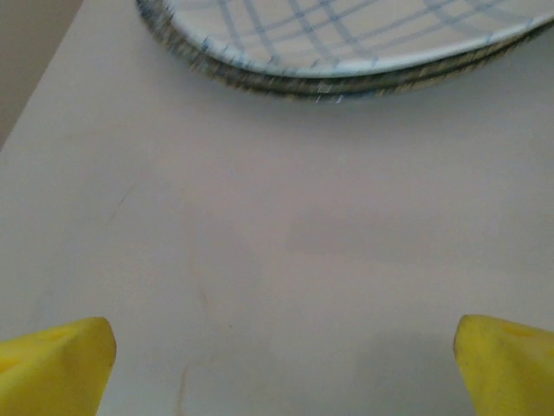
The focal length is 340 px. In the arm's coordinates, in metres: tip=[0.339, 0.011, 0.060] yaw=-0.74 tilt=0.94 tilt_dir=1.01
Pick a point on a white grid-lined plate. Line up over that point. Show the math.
White grid-lined plate: pixel (291, 38)
Going straight down, the gripper lands at: (311, 346)
Gap right in the image ≈ 0.005 m, ignoring height (the point only appears left of the landing spot because of the viewpoint)
Gap up in the image ≈ 0.124 m
Image right, in the arm's axes = (cos(yaw), sin(yaw)) = (cos(-0.74), sin(-0.74)) = (0.738, -0.674)
Image up, in the arm's axes = (-sin(yaw), cos(yaw)) = (0.674, 0.738)
Move = gap right · image right + gap up · image up = 0.005 · (0.738, -0.674) + 0.124 · (0.674, 0.738) = (0.087, 0.088) m
Target = tip + move = (0.339, 0.011) + (0.087, 0.088) = (0.426, 0.099) m
Distance to move = √(0.087² + 0.088²) = 0.124 m
Lined up before the move (within 0.02 m)? 0.124 ≥ 0.02, so no
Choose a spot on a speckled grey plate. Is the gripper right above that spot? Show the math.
Speckled grey plate: pixel (320, 90)
Going straight down, the gripper lands at: (311, 346)
Gap right in the image ≈ 0.015 m
Gap up in the image ≈ 0.098 m
Image right, in the arm's axes = (cos(yaw), sin(yaw)) = (cos(-0.74), sin(-0.74)) = (0.738, -0.674)
Image up, in the arm's axes = (-sin(yaw), cos(yaw)) = (0.674, 0.738)
Move = gap right · image right + gap up · image up = 0.015 · (0.738, -0.674) + 0.098 · (0.674, 0.738) = (0.077, 0.062) m
Target = tip + move = (0.339, 0.011) + (0.077, 0.062) = (0.416, 0.073) m
Distance to move = √(0.077² + 0.062²) = 0.099 m
Lined up (within 0.02 m)? 0.099 ≥ 0.02, so no
